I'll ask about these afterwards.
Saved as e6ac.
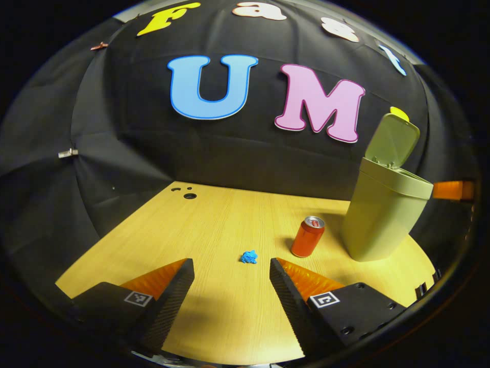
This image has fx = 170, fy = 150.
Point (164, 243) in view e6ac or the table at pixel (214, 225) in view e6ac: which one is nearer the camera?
Point (164, 243) in view e6ac
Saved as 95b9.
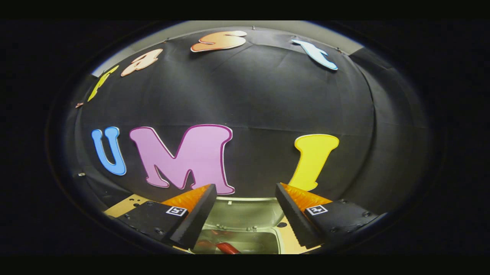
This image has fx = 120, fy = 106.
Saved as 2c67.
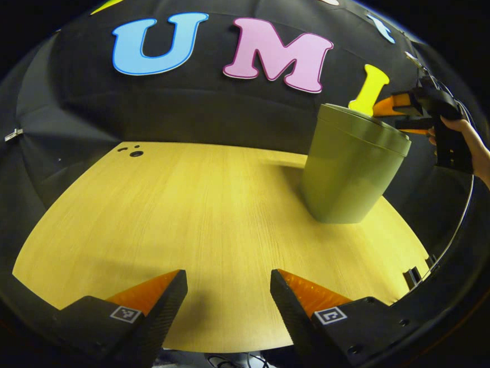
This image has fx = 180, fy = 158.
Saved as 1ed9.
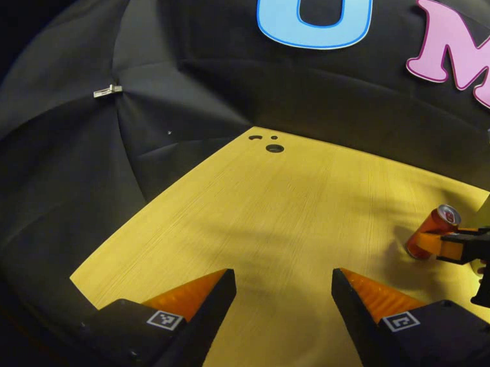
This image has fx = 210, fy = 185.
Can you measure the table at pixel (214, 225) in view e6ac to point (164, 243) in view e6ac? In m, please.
0.168 metres
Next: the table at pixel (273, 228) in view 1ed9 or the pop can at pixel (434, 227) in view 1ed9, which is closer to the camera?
The pop can
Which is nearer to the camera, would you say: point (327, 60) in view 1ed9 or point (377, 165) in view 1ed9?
Point (327, 60) in view 1ed9
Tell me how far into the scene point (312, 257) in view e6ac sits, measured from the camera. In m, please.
0.378 metres
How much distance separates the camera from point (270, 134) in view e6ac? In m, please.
0.595 metres
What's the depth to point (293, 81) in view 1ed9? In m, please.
0.533 metres
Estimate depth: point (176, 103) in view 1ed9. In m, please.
0.680 metres
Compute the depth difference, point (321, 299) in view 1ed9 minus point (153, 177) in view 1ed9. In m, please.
-0.540 metres
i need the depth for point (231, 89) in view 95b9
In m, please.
0.236 metres
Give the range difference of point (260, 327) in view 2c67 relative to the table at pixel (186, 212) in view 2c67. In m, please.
-0.204 metres
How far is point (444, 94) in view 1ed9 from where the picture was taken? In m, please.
0.295 metres
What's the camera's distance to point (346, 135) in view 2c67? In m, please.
0.295 metres
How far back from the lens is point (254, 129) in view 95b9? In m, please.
0.277 metres
